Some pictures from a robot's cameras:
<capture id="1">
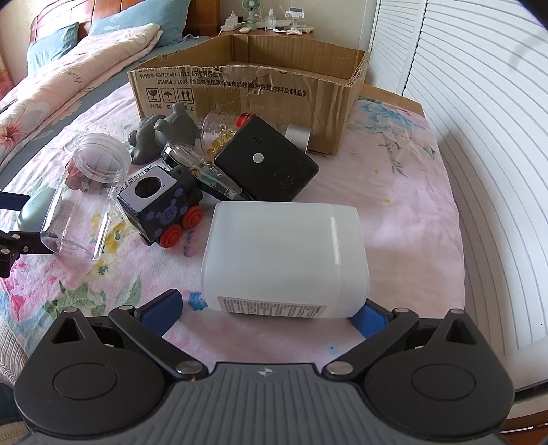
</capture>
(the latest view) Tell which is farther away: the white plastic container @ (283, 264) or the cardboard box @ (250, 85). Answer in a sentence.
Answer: The cardboard box, it's more distant.
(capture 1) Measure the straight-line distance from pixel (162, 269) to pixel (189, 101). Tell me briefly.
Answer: Around 7.1 inches, point to point.
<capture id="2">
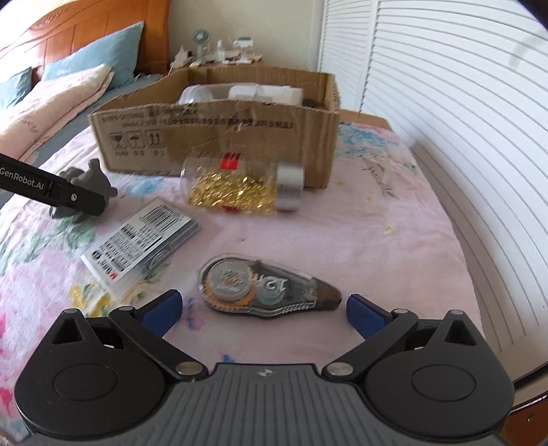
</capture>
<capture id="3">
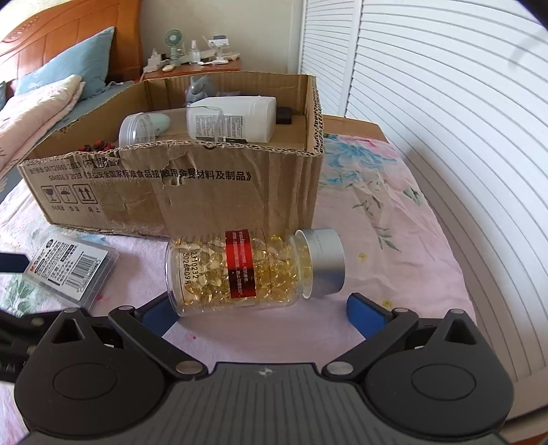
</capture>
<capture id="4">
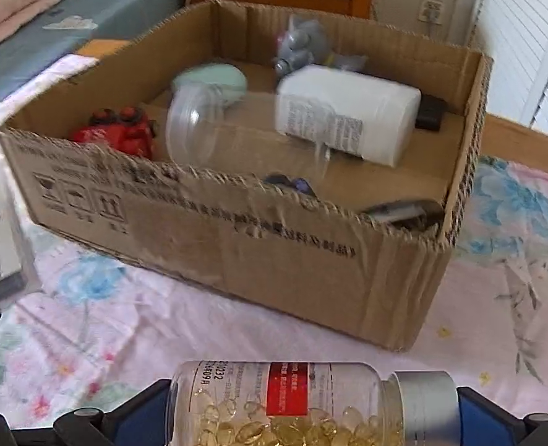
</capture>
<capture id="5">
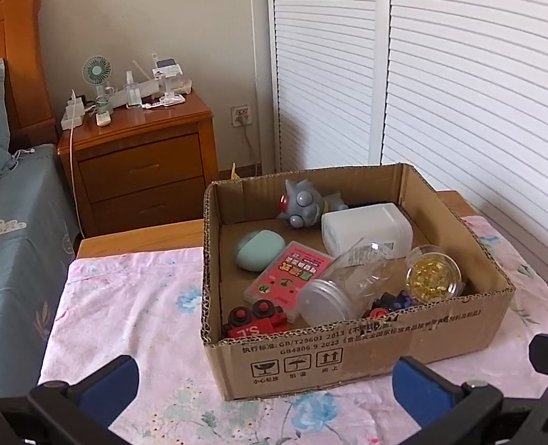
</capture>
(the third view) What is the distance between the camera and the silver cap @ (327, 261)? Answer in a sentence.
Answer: The silver cap @ (327, 261) sits about 4.8 inches away.
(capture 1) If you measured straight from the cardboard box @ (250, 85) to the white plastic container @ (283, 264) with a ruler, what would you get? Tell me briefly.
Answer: Around 6.6 inches.
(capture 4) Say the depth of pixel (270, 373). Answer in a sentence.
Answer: It's roughly 4.8 inches from the lens.
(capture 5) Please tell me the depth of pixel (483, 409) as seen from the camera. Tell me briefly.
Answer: Roughly 2.9 inches.
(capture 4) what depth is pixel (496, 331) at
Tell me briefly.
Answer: About 8.8 inches from the camera.
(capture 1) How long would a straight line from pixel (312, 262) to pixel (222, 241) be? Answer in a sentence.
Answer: They're about 1.9 inches apart.
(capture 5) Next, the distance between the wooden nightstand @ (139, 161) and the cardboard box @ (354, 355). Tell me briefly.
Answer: About 39.6 inches.
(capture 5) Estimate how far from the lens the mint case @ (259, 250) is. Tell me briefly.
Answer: 15.7 inches, roughly.
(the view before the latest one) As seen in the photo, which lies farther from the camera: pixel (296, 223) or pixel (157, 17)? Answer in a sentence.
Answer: The more distant is pixel (157, 17).
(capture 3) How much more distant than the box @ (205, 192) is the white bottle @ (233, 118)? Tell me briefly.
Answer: 3.1 inches.
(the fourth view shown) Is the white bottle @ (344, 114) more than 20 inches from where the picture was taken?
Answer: no
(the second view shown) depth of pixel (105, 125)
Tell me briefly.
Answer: Estimated at 8.1 inches.
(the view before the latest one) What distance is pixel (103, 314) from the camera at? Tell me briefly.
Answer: About 9.2 inches from the camera.
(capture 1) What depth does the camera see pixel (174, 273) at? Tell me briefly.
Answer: Estimated at 6.4 inches.
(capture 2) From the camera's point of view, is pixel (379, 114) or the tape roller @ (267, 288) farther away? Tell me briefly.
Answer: Pixel (379, 114), I'd say.
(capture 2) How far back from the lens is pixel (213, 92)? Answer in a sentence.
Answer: I'd say 10.9 inches.
